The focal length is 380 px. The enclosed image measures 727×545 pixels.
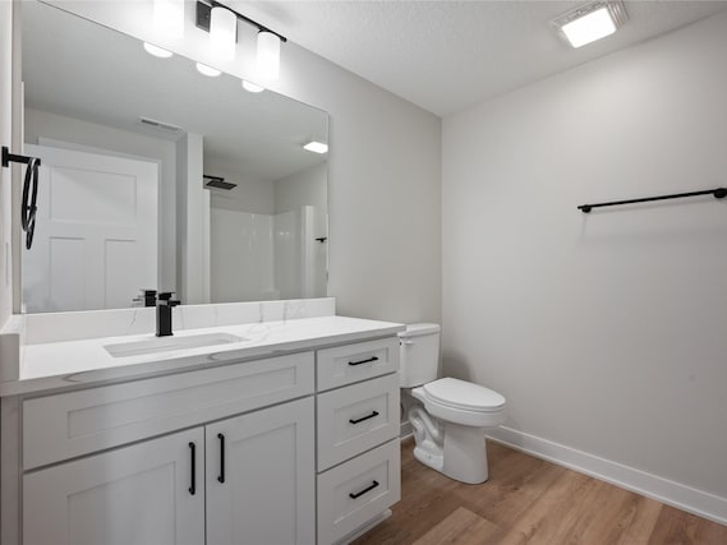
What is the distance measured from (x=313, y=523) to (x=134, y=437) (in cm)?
71

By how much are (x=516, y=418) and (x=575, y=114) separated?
72.6 inches

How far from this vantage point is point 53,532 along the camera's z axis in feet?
2.87

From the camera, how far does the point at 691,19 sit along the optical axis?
65.2 inches

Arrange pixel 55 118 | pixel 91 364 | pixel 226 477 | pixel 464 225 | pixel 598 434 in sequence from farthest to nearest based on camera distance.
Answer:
pixel 464 225 → pixel 598 434 → pixel 55 118 → pixel 226 477 → pixel 91 364

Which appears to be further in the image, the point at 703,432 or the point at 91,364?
the point at 703,432

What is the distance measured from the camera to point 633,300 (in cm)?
187

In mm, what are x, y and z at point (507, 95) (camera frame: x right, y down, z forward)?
(928, -1135, 2370)

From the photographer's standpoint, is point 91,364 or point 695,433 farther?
point 695,433

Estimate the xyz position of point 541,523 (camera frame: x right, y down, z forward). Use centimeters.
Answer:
(78, 110, 162)

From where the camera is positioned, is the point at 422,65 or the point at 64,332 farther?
the point at 422,65

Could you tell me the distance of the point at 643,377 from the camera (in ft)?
6.03

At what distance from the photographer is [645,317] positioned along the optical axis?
6.00ft

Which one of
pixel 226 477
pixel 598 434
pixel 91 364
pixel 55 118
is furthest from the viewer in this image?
pixel 598 434

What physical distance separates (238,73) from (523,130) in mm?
1655

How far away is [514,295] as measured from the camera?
92.3 inches

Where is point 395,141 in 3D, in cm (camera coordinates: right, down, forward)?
(21, -85, 242)

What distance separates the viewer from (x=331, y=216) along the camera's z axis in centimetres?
209

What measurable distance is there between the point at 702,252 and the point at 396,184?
63.5 inches

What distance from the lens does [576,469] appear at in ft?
6.69

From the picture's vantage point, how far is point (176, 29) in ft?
5.02

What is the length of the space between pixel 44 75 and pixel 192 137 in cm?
48

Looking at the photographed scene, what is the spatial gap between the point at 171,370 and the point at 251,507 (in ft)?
1.68
